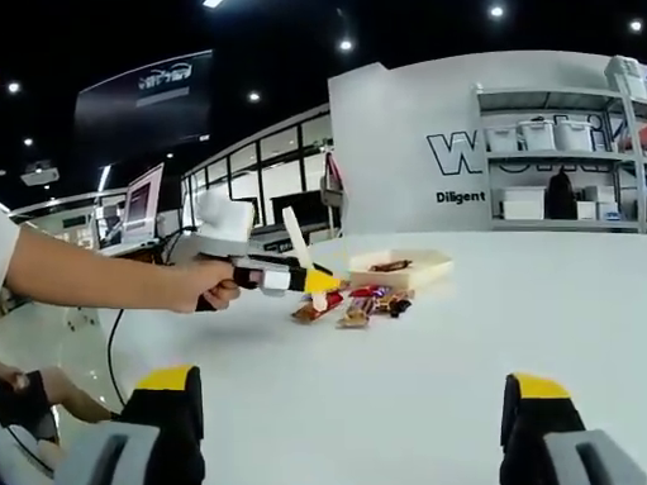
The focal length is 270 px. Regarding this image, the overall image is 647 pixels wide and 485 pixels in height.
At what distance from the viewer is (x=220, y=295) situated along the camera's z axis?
316mm

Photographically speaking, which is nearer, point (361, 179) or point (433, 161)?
point (433, 161)

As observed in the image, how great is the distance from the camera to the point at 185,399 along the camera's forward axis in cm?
7.3

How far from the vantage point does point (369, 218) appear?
2900 mm

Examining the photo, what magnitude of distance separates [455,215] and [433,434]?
267.5 cm

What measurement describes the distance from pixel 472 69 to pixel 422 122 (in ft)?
2.83

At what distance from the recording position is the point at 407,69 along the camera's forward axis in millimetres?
2421

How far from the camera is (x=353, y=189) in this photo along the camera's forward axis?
293.5 centimetres

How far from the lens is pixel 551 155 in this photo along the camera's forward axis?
1352 millimetres

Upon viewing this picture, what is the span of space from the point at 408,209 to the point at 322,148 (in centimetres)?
167.7

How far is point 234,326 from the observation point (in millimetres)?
355

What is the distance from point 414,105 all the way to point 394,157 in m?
0.64

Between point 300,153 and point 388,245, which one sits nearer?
point 388,245

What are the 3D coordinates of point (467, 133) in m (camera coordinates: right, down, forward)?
(1.414, -1.116, 2.237)

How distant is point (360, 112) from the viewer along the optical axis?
9.051 ft

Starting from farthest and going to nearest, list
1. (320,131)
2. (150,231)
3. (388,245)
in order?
1. (320,131)
2. (388,245)
3. (150,231)

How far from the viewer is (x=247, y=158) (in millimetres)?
4522

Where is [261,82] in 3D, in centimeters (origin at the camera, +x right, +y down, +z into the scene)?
(-88.9, -218.1, 312.7)

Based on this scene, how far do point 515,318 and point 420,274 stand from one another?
174 millimetres

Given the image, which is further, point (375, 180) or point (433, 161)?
point (375, 180)

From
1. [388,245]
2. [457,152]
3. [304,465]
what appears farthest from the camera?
[457,152]

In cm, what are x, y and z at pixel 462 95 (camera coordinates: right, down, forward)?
(138.1, -153.6, 216.8)

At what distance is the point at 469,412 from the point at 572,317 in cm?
20.7
